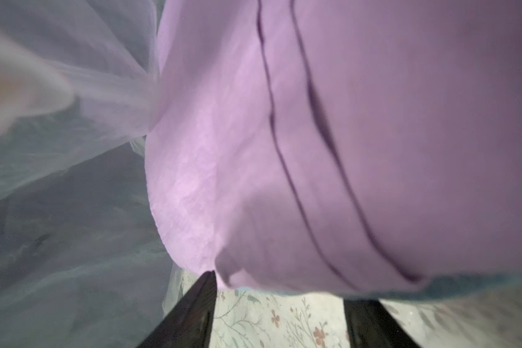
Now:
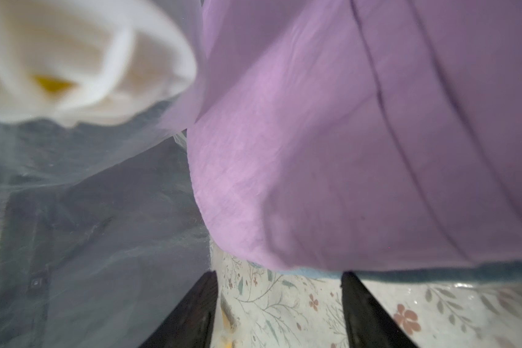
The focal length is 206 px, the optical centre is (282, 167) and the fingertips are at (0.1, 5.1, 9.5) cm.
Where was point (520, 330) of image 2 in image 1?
[452, 346]
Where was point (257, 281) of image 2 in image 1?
[224, 296]
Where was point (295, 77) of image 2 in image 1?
[223, 91]
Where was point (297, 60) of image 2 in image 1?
[225, 74]
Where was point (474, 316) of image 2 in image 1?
[414, 332]
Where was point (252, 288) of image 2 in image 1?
[220, 304]
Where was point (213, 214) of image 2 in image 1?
[167, 229]
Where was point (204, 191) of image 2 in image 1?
[158, 204]
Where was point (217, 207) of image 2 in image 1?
[170, 221]
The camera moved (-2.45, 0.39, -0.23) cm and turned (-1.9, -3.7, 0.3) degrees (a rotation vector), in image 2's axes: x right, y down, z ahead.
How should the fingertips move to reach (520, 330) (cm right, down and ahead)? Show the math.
In image 1: (452, 346)
Lens distortion: small
With the camera's turn undone = (452, 346) rotated by (1.9, 3.7, -0.3) degrees = (471, 343)
Shift in x = 471 - 520 = -49 px
Pixels from centre = 471 - 282 = 189 px
Depth = (focal length * move right - pixels from centre * move ahead) / shift = (206 * (-2.45) - 189 * (-0.23)) / (-49) = (-504.7 - (-43.47)) / (-49) = -461.23 / (-49) = 9.4 cm
Right of the camera: about 10.9 cm
Down from the camera: about 7.0 cm
From the fingertips = (right, down, depth) - fingertips = (10.9, 7.0, 9.4) - (0.1, 5.1, 9.5) = (10.8, 1.9, -0.1) cm
Between the fingers? no
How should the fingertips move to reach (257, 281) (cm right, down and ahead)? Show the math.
In image 1: (224, 296)
Lens distortion: small
With the camera's turn undone = (224, 296) rotated by (1.9, 3.7, -0.3) degrees = (240, 285)
Shift in x = 240 - 257 = -17 px
Pixels from centre = 240 - 282 = -42 px
Depth = (focal length * move right - pixels from centre * move ahead) / shift = (206 * (-2.45) - (-42) * (-0.23)) / (-17) = (-504.7 - 9.66) / (-17) = -514.36 / (-17) = 30.3 cm
Right of the camera: about -3.7 cm
Down from the camera: about 15.7 cm
From the fingertips = (right, down, depth) - fingertips = (-3.7, 15.7, 30.3) - (0.1, 5.1, 9.5) = (-3.8, 10.6, 20.8) cm
Between the fingers? no
